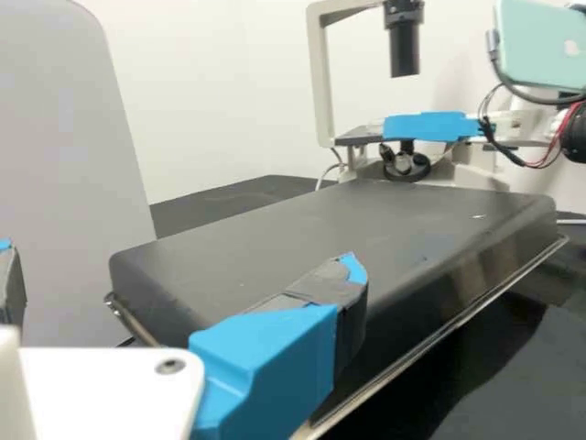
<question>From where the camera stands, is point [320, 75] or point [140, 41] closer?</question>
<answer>Point [320, 75].</answer>
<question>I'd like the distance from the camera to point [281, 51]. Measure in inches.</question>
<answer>48.7 inches.</answer>
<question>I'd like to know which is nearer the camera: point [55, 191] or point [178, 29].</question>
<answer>Point [55, 191].</answer>
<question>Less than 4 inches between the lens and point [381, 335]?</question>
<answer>No.</answer>
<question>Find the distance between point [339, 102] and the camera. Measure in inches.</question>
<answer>44.9 inches.</answer>
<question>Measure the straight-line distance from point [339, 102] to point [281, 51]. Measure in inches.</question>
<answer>10.2 inches.</answer>
